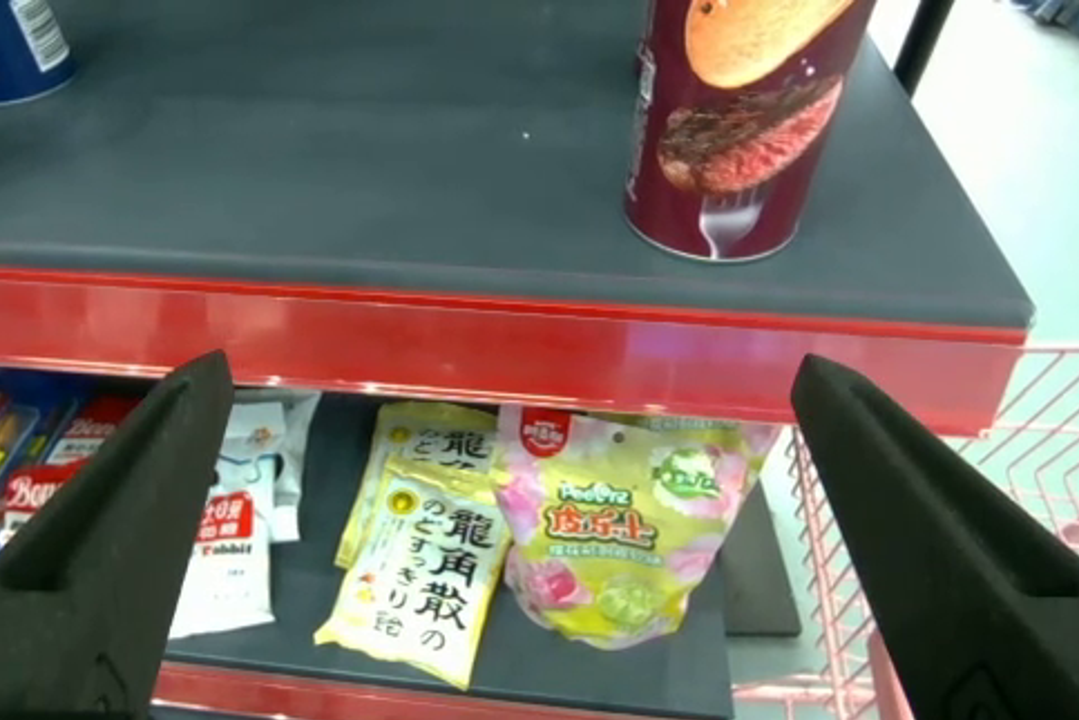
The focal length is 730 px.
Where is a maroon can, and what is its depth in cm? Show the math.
Position in the image: (747, 59)
Opposite edges: (637, 112), (825, 134)
Size in pixels = sqrt((825 - 637)^2 + (134 - 112)^2) = 189 px
Physical size: about 6.0 cm
Depth = focal length * physical size / size in pixels = 730 * 6.0 / 189 = 23.2 cm
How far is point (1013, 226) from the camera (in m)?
1.815
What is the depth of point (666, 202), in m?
0.257
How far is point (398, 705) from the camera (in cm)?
59.1
